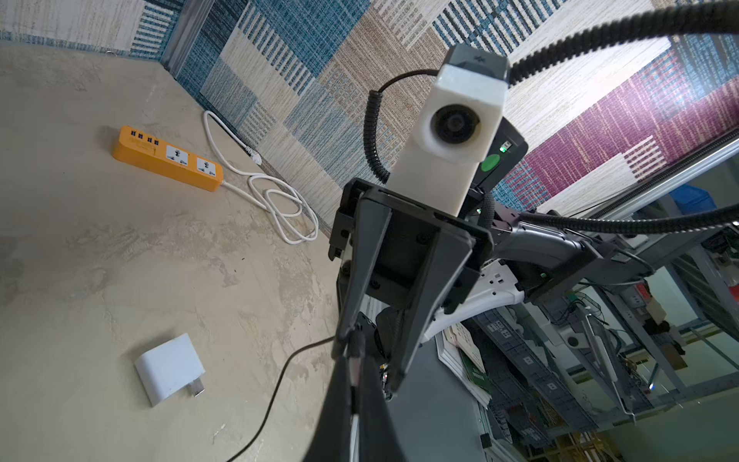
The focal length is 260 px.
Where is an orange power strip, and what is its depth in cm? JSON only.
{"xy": [142, 149], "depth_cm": 41.4}
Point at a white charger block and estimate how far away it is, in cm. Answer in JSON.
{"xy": [170, 366], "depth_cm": 28.4}
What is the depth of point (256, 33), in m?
0.620
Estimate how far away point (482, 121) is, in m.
0.127
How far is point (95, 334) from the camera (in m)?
0.274
